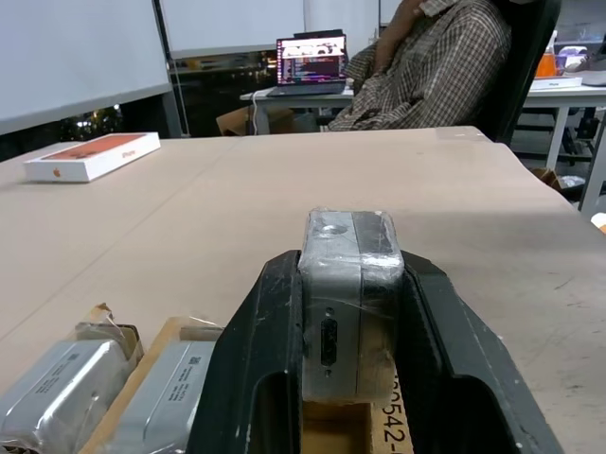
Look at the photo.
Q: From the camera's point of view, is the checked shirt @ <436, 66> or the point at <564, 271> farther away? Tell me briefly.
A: The checked shirt @ <436, 66> lies farther out.
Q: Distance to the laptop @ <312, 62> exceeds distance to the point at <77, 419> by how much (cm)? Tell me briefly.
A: The laptop @ <312, 62> is farther by 144.0 centimeters.
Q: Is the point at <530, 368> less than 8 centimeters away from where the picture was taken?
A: No.
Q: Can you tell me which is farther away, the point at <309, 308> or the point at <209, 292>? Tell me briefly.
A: It's the point at <209, 292>.
